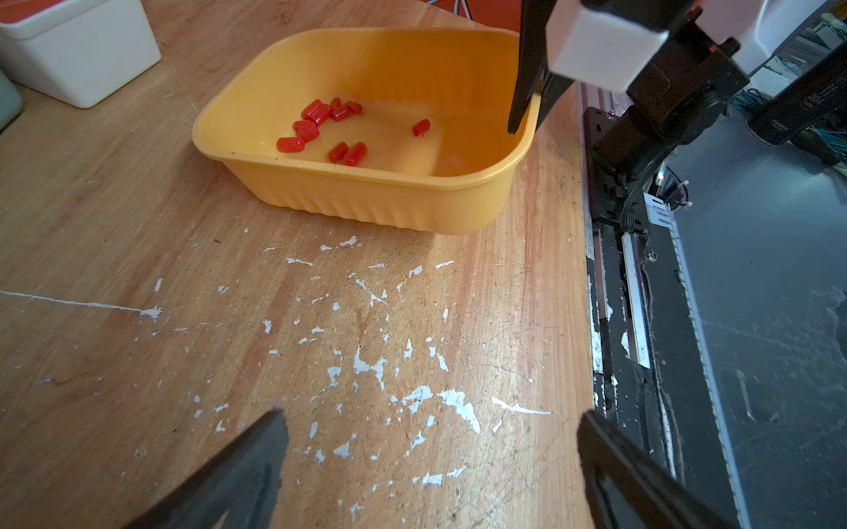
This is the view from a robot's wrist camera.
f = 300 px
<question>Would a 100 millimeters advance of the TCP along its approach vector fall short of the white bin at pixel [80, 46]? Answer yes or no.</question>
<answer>yes</answer>
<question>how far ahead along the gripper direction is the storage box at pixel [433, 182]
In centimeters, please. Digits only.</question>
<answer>11.5</answer>
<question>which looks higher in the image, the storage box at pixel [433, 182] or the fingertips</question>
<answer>the storage box at pixel [433, 182]</answer>
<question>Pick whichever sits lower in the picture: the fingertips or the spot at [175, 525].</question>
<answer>the spot at [175, 525]</answer>
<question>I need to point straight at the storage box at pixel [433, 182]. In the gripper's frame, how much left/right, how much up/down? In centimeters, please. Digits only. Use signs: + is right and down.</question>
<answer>0.3, -4.4</answer>
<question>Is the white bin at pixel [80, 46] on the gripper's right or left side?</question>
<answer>left</answer>
